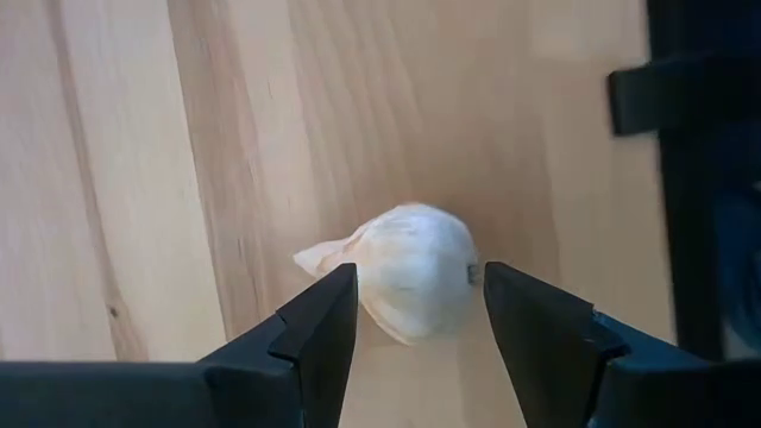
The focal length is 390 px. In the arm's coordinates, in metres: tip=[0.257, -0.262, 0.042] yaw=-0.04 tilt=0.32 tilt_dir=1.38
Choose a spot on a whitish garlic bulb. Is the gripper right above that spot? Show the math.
Whitish garlic bulb: at (410, 249)
Spot straight below the gripper: (414, 278)
Error right in the picture ≈ -0.001 m
Error up in the picture ≈ 0.009 m
Picture right, in the arm's axes = (cos(yaw), sin(yaw)) = (cos(-0.04), sin(-0.04)) = (0.999, -0.040)
Picture up, in the arm's axes = (-sin(yaw), cos(yaw)) = (0.040, 0.999)
Move = error right × picture right + error up × picture up = -0.001 × (0.999, -0.040) + 0.009 × (0.040, 0.999) = (-0.001, 0.009) m
Target = tip + move = (0.257, -0.262) + (-0.001, 0.009) = (0.256, -0.253) m
Distance to move = √((-0.001)² + 0.009²) = 0.009 m
Lined up (within 0.02 m)? 0.009 < 0.02, so yes
